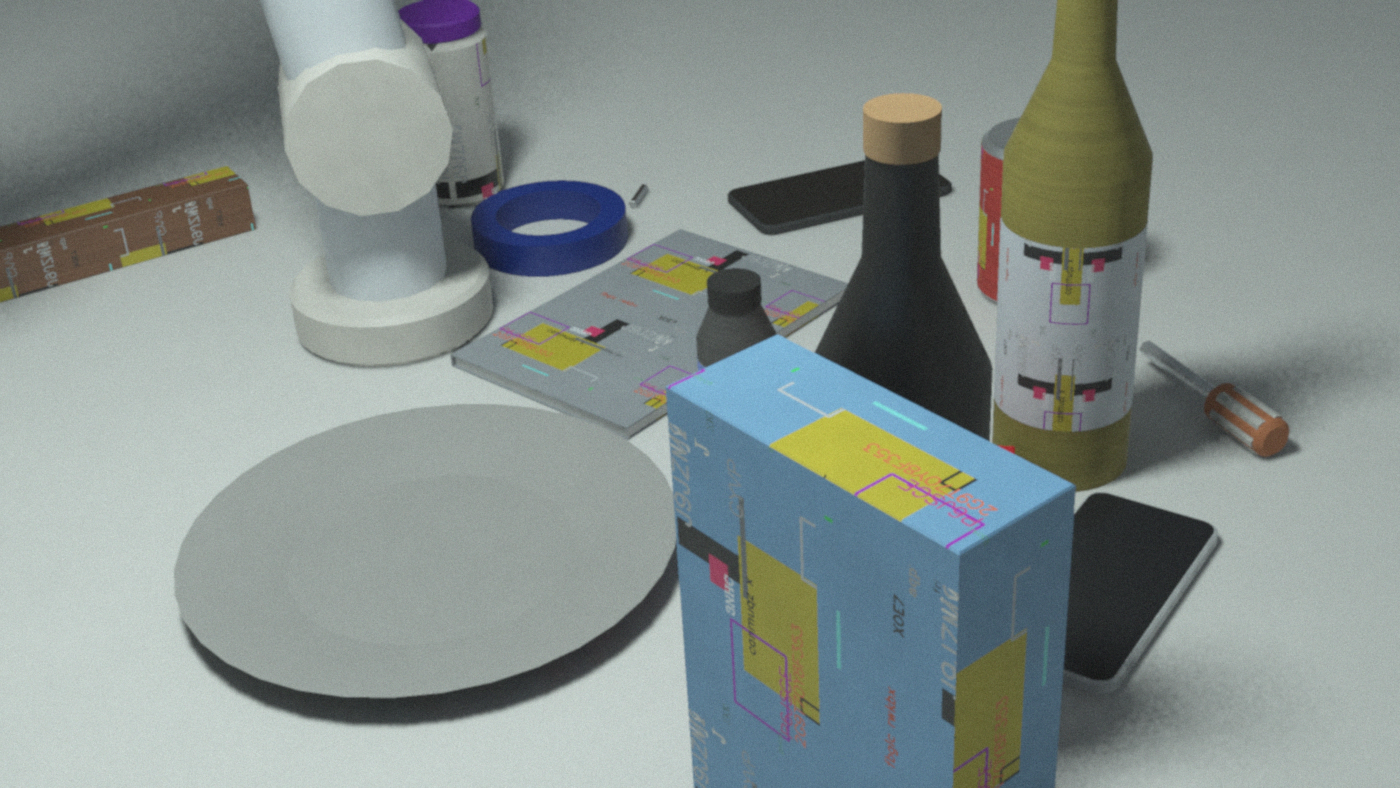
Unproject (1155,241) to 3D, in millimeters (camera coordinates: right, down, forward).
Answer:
(319, -107, 1238)

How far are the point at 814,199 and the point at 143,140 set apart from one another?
1.942ft

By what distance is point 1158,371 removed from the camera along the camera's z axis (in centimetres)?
108.5

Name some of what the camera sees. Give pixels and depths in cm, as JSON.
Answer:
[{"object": "jar", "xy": [461, 96], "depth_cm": 129.8}]

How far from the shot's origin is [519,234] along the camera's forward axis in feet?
4.083

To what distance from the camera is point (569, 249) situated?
123.1cm

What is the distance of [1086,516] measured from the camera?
94.3 cm

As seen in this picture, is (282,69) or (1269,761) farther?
(282,69)

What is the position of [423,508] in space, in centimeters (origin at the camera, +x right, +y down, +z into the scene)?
(-15.5, 6.4, 99.0)

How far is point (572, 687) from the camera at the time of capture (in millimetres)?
857

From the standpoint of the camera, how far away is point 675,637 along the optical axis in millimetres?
886

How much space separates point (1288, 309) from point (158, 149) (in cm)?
91.1

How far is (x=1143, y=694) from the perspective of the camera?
2.729 ft

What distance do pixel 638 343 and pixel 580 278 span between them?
0.123 m

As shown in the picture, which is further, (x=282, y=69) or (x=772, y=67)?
(x=772, y=67)

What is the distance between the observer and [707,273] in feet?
3.971

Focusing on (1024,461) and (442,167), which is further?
(442,167)

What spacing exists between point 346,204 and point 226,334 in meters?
0.163
